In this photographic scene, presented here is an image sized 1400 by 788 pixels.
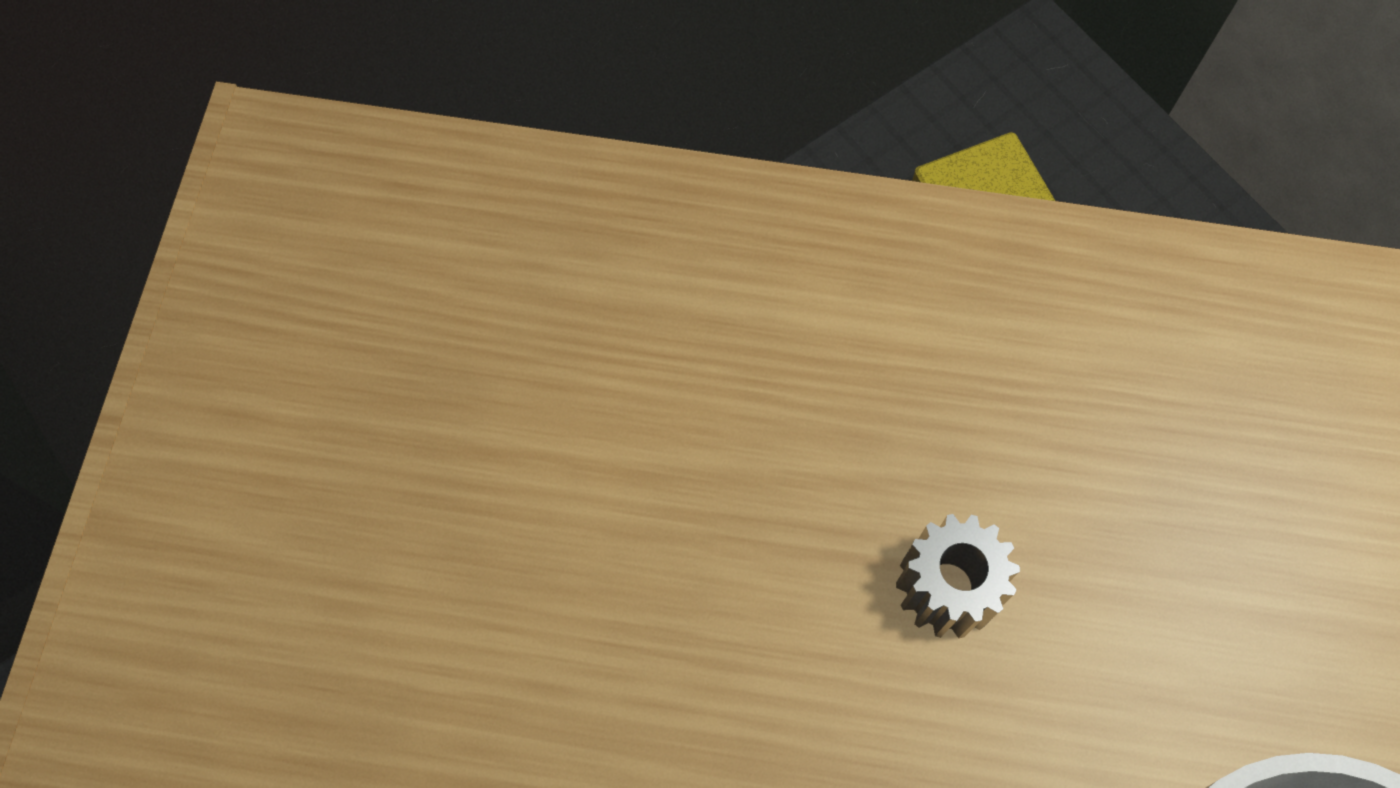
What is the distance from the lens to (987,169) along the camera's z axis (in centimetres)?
82.4

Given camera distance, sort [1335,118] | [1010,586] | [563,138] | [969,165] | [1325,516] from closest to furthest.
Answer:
1. [1010,586]
2. [1325,516]
3. [563,138]
4. [969,165]
5. [1335,118]

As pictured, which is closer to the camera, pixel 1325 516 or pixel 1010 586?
pixel 1010 586

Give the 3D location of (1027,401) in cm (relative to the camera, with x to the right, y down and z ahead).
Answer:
(8.9, 0.2, 35.7)

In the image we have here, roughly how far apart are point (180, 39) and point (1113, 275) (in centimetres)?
168.6

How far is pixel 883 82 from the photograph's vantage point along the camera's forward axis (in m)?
1.755

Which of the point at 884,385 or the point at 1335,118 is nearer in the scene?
the point at 884,385

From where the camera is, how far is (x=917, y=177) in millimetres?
825

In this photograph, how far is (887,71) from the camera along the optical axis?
176.1cm

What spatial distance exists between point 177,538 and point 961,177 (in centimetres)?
59.2

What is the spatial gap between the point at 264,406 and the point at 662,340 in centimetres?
11.0

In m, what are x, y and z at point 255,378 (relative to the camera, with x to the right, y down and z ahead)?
(-0.122, -0.004, 0.358)

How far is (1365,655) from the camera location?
0.332m

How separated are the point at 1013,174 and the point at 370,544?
586mm

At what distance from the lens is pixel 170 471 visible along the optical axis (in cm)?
34.8

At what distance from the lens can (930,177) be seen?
2.695 ft

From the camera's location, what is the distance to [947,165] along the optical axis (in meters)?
0.825
